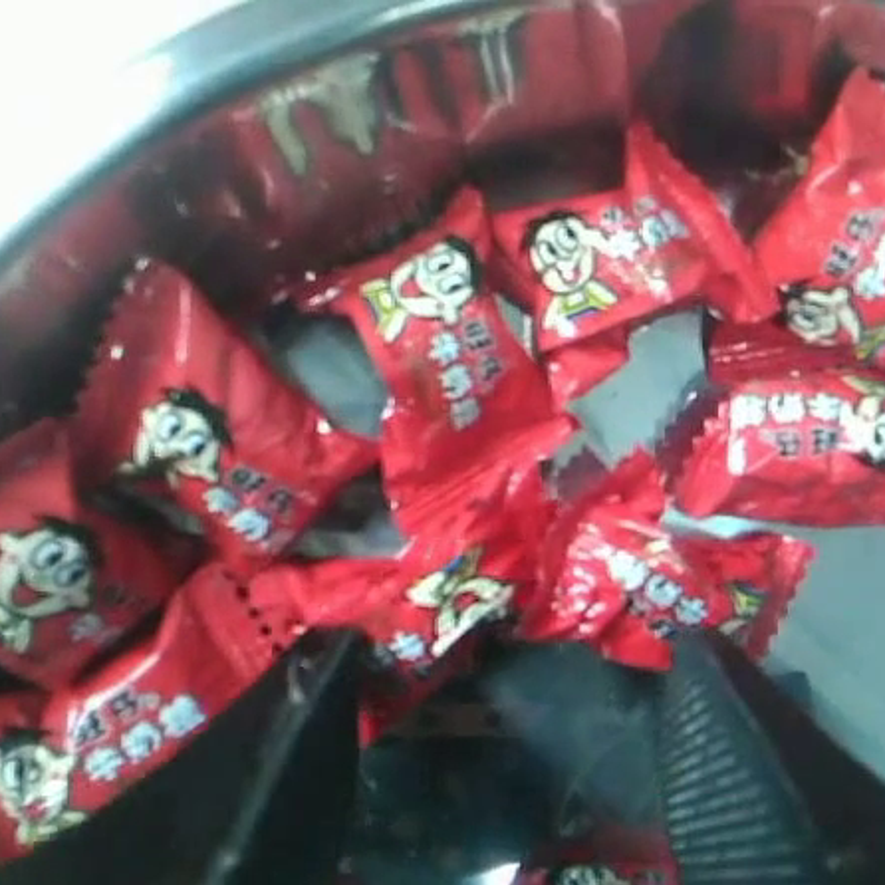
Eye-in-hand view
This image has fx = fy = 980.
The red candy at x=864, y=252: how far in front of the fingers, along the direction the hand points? 1.2 in
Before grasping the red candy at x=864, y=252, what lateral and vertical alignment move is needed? 1.8 in right, then 1.9 in up
